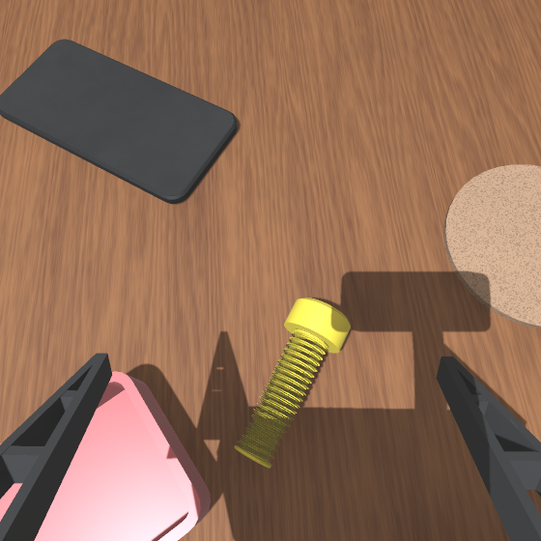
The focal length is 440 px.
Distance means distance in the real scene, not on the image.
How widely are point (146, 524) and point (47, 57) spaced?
1.005 ft

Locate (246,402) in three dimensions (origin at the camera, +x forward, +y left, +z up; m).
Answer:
(0.225, 0.012, -0.068)

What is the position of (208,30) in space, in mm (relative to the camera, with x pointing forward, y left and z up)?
(326, 47, 179)

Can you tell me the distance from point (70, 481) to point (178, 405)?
0.06 metres

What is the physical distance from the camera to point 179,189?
0.868ft

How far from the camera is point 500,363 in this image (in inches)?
8.99

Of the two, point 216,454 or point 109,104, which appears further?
point 109,104

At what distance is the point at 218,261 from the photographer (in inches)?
10.04

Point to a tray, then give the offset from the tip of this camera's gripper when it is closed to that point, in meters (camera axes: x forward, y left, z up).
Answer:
(126, 475), offset (0.073, 0.071, -0.069)

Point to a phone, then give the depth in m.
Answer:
(120,119), 0.286 m

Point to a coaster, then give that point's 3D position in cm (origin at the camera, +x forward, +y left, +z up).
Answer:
[499,241], at (25.0, -13.2, 1.7)

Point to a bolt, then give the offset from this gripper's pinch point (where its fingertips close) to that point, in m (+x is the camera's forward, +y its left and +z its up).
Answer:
(294, 373), offset (0.068, -0.010, -0.019)

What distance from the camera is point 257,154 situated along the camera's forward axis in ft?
0.93

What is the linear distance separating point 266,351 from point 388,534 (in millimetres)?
103

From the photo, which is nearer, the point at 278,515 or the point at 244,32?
the point at 278,515

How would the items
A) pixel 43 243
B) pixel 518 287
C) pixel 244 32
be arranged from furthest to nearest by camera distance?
pixel 244 32 → pixel 43 243 → pixel 518 287

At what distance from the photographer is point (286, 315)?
0.793ft

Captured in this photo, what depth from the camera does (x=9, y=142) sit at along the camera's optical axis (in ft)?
0.96

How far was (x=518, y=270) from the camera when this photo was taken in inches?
9.57

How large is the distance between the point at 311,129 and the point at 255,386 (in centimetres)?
16.9

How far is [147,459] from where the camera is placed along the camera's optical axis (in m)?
0.21
